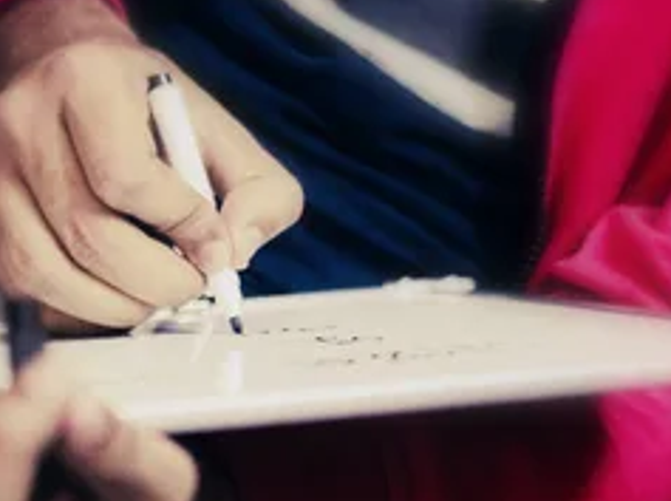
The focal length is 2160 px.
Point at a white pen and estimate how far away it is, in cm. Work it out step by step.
Pixel: (191, 176)
Opposite edges: (157, 75), (242, 332)
Apparent size = sqrt((242 - 157)^2 + (332 - 75)^2) = 271 px
Real size: about 11.0 cm
Depth = focal length * real size / apparent size = 2160 * 11.0 / 271 = 87.7 cm
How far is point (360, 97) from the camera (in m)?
0.993
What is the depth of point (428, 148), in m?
0.986
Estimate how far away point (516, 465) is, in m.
0.894
